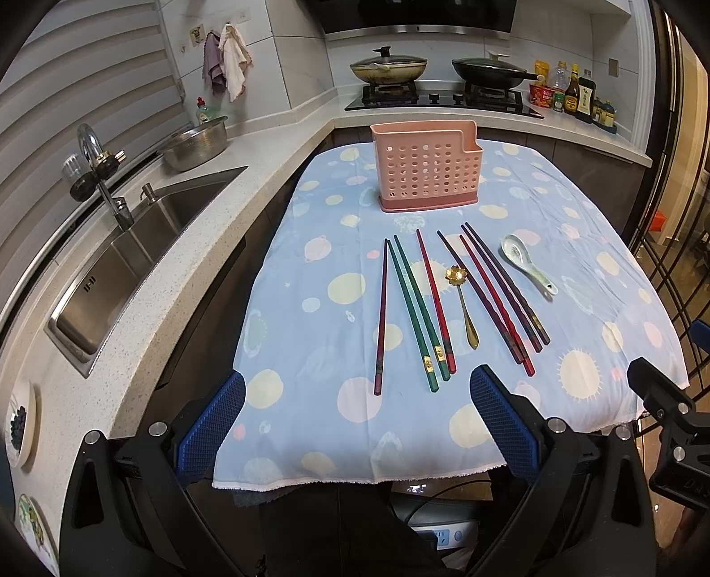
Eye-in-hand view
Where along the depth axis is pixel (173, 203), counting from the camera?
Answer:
Around 68.1cm.
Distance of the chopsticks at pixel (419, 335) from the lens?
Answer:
Around 30.0cm.
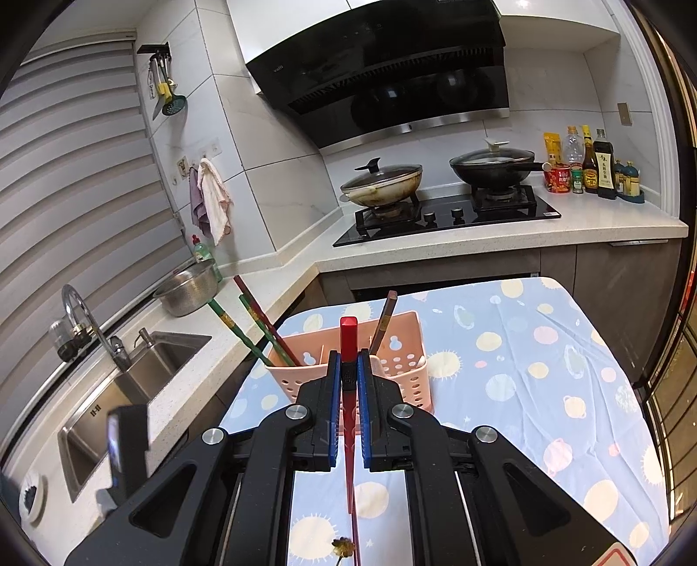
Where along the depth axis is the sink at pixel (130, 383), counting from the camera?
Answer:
Around 62.8cm.
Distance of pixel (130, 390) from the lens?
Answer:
Around 61.9cm.
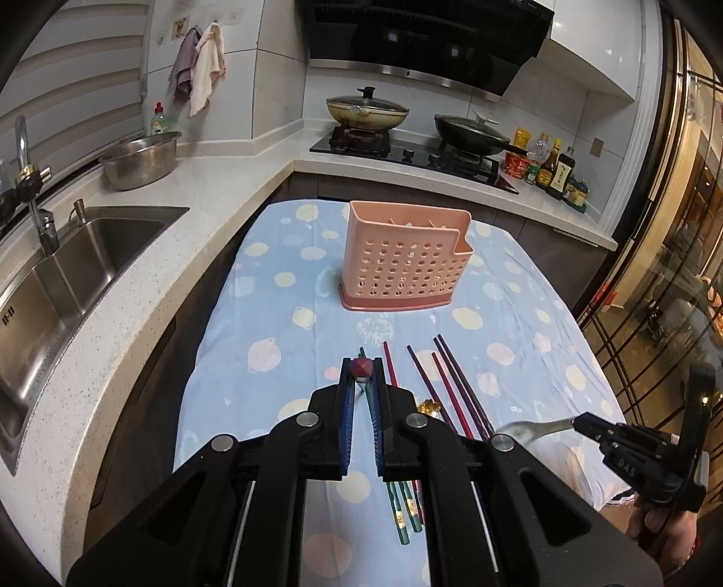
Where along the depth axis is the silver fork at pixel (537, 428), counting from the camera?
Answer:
Around 29.0cm.
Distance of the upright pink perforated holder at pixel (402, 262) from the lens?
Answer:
Around 36.4cm.
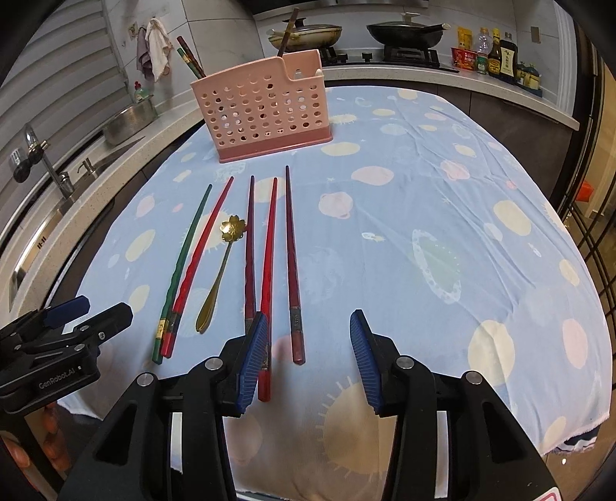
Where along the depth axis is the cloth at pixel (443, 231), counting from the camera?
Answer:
Around 19.0cm.
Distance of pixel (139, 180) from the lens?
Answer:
Around 41.7cm.
